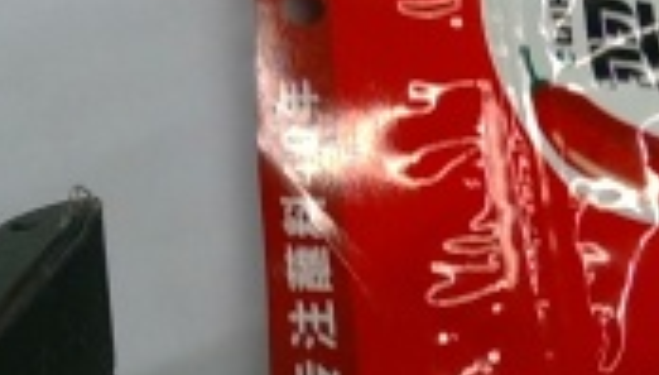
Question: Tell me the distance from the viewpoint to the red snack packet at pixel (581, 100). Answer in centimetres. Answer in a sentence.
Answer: The camera is separated from the red snack packet at pixel (581, 100) by 14.8cm.

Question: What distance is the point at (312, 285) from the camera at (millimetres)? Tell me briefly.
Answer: The point at (312, 285) lies at roughly 129mm from the camera.

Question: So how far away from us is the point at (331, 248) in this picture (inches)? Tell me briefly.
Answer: The depth of the point at (331, 248) is 5.2in.

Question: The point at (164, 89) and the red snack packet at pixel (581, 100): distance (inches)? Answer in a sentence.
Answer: The 3D distance between the point at (164, 89) and the red snack packet at pixel (581, 100) comes to 3.0in.

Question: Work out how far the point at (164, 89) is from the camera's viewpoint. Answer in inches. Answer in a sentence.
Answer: The camera sees the point at (164, 89) at a depth of 6.0in.

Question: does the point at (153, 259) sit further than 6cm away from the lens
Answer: yes

